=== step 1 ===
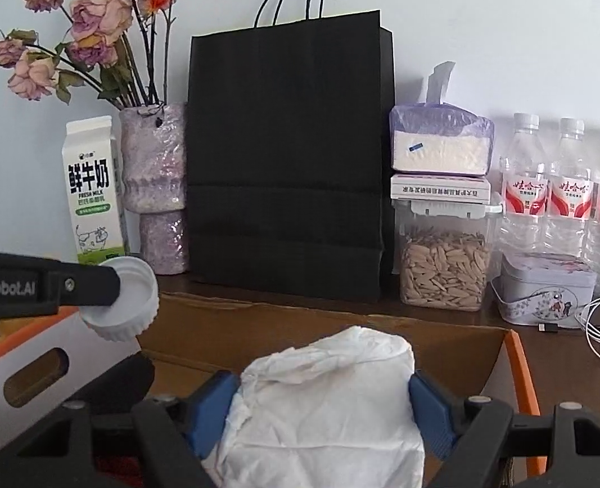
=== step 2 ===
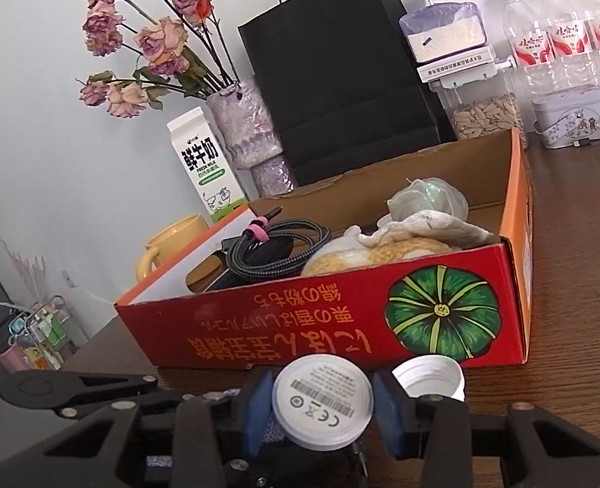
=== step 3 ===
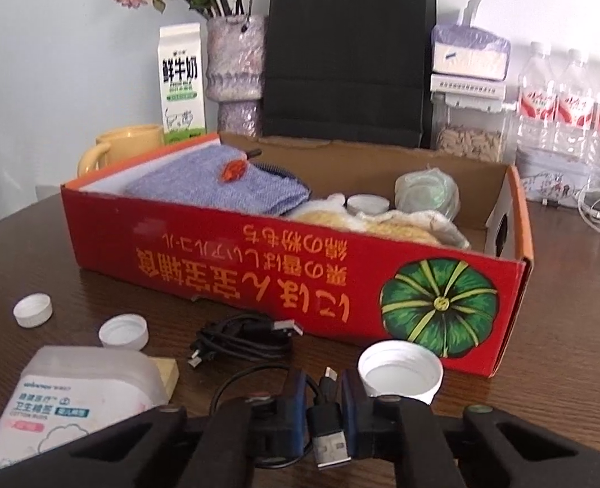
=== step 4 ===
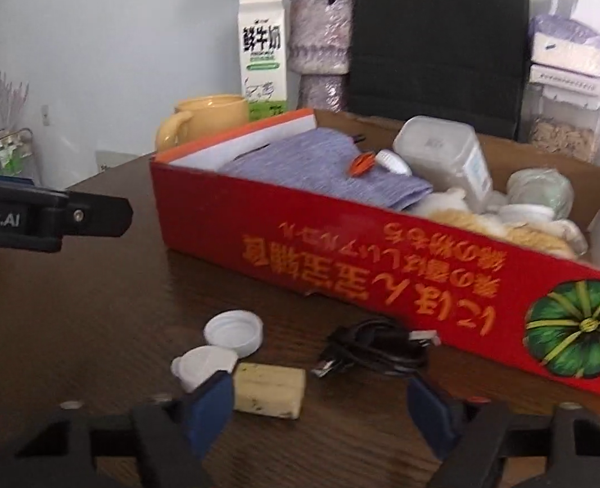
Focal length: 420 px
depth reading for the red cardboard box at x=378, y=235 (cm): 20.5
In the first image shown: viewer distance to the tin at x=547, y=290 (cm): 38.3
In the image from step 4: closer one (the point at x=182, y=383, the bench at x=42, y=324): point at x=182, y=383
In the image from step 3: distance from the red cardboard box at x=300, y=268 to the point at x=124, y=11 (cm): 94.7
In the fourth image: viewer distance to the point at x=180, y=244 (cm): 30.4
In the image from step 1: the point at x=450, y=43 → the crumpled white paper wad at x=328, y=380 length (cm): 49.4
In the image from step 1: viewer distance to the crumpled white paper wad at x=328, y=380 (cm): 13.6
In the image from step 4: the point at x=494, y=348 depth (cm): 19.4
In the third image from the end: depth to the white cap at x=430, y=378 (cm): 19.3
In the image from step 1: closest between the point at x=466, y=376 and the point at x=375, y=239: point at x=466, y=376
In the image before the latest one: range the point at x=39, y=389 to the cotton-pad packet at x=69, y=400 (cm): 1.7
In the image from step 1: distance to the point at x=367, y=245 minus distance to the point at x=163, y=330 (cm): 11.4
